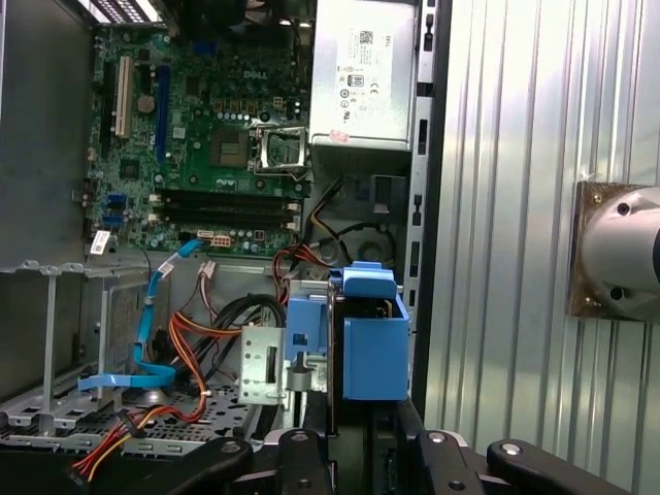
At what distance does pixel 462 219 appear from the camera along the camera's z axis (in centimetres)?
47.5

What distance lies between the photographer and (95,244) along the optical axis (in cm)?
39.1

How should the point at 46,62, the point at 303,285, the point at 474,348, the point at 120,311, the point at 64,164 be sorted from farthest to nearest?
the point at 474,348 > the point at 64,164 > the point at 46,62 > the point at 120,311 > the point at 303,285

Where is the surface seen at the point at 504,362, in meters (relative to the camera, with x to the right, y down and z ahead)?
(0.206, 0.129, 0.478)

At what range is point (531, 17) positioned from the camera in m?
0.474

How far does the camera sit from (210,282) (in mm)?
457

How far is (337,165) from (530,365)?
0.329 meters

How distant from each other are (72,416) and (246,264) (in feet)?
0.698

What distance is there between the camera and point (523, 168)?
476 millimetres

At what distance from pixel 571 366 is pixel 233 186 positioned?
0.445 m

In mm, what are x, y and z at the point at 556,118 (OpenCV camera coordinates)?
(266, -159, 476)

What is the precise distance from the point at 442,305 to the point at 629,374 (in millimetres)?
240

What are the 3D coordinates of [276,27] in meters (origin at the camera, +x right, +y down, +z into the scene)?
(-0.050, -0.213, 0.381)

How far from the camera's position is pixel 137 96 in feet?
1.456

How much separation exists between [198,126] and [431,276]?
0.308 meters

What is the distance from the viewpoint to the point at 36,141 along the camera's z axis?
1.227 ft

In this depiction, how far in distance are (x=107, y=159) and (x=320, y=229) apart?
247 mm

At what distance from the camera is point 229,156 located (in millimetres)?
447

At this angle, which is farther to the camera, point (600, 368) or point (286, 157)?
point (600, 368)

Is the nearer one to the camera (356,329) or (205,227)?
(356,329)

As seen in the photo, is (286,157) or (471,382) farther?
(471,382)

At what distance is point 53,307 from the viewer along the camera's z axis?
0.315 m

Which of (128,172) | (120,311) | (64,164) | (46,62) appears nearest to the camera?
(120,311)
